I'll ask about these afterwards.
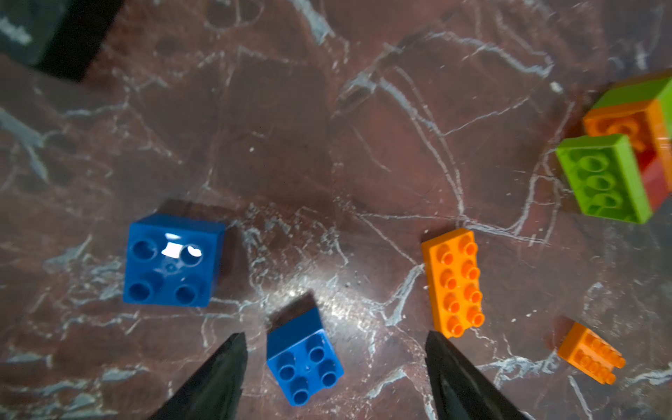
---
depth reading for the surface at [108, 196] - 103 mm.
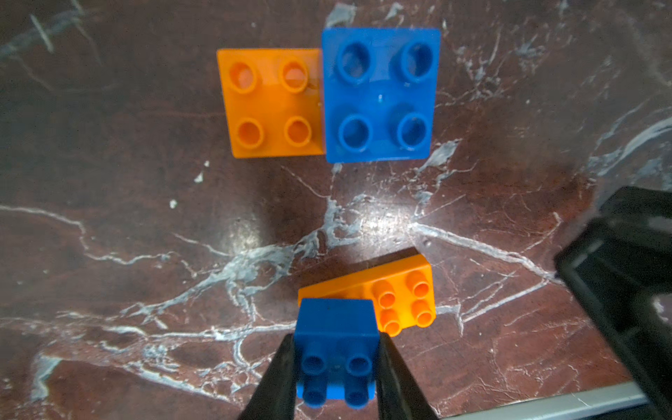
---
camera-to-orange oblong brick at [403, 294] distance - 112 mm.
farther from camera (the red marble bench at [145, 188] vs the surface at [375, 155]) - The red marble bench at [145, 188].
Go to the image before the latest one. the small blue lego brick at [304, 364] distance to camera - 121 mm.
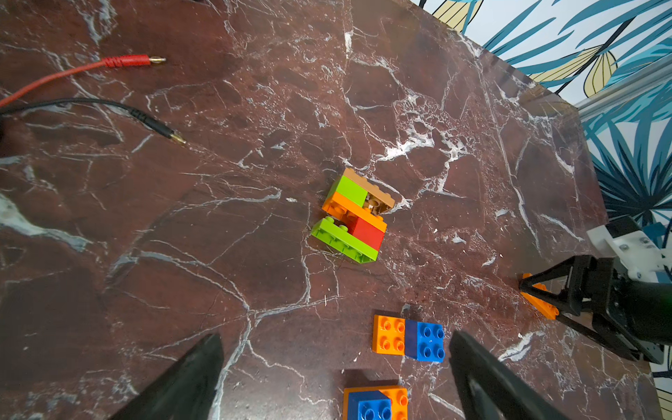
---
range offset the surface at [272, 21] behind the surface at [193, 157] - 75 mm.
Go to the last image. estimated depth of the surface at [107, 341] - 163 mm.
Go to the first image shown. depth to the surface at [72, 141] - 97 mm.
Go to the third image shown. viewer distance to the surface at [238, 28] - 268 mm.
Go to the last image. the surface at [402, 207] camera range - 296 mm.
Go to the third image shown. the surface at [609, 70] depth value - 541 mm.
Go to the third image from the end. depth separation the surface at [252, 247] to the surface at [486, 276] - 46 mm.
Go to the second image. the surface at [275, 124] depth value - 81 mm.
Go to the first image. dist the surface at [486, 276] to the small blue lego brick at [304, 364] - 137 mm.
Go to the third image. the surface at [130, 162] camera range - 195 mm.
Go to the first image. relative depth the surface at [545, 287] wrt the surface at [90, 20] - 102 mm.
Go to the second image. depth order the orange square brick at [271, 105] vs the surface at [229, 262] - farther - The surface at [229, 262].
